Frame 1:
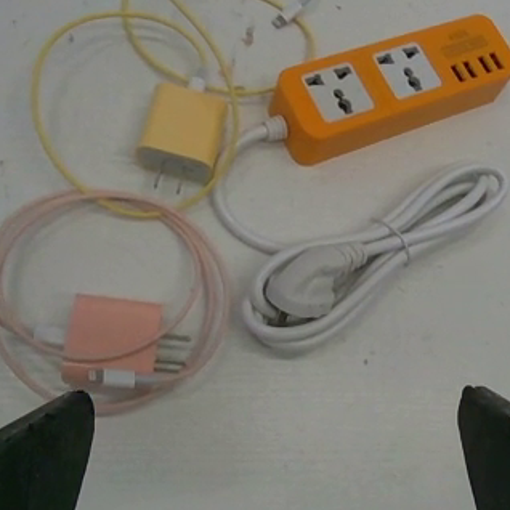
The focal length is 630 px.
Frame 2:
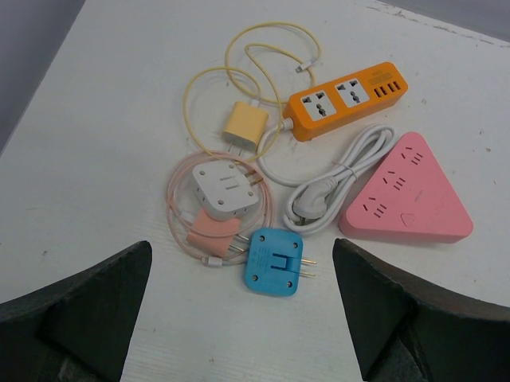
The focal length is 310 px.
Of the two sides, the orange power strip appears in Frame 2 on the right.
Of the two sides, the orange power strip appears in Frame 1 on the right.
